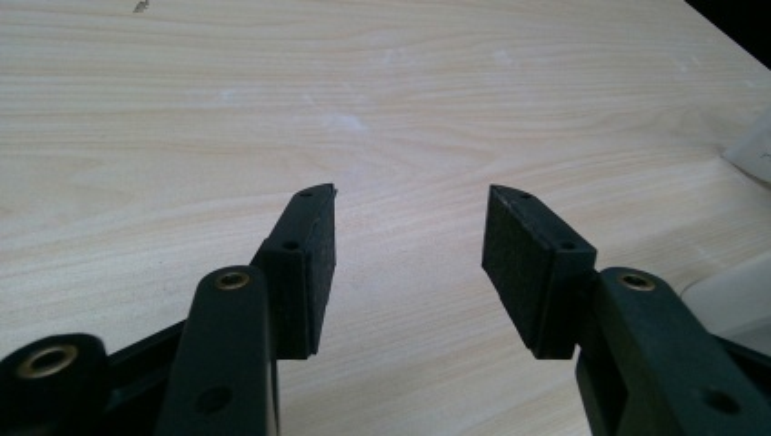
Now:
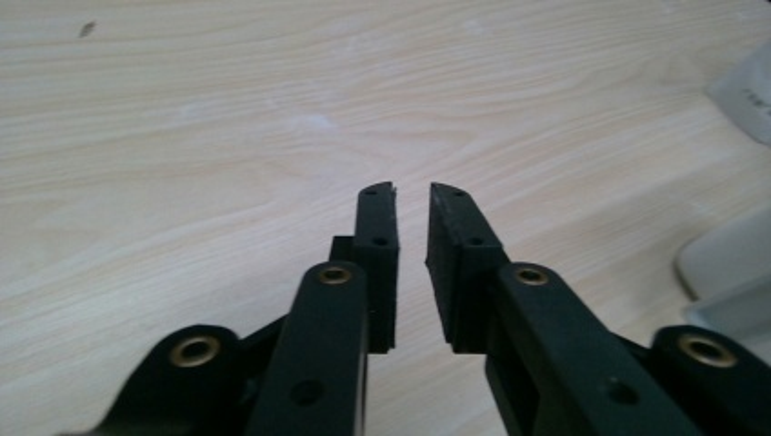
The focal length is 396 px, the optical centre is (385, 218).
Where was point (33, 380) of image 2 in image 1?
[54, 327]
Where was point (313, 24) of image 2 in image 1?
[354, 33]
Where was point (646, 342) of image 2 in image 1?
hidden
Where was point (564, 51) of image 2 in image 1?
[585, 92]
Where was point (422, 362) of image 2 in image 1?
[432, 362]
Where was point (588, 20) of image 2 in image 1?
[609, 67]
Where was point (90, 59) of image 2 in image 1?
[141, 33]
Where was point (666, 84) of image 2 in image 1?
[678, 135]
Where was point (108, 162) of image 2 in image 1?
[147, 131]
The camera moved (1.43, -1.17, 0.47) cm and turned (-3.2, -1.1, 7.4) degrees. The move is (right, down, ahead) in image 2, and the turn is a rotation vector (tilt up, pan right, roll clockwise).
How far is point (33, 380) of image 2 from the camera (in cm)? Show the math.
Same point in image 1: (54, 327)
Lens distortion: small
With the camera's turn undone = (54, 327) rotated by (3.2, 1.1, -7.4) degrees = (87, 342)
Disparity in x = 87 - 33 = 54 px
Pixels from centre = 87 - 385 = -298 px
Depth = (focal length * move right - pixels from centre * move ahead) / disparity = (396 * 1.43 - (-298) * 0.47) / 54 = (566.28 - (-140.06)) / 54 = 706.34 / 54 = 13.1 cm
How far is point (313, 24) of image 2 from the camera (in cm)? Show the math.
Same point in image 1: (354, 33)
Lens distortion: small
With the camera's turn undone = (354, 33) rotated by (3.2, 1.1, -7.4) degrees = (335, 11)
Disparity in x = 335 - 313 = 22 px
Pixels from centre = 335 - 385 = -50 px
Depth = (focal length * move right - pixels from centre * move ahead) / disparity = (396 * 1.43 - (-50) * 0.47) / 22 = (566.28 - (-23.5)) / 22 = 589.78 / 22 = 26.8 cm
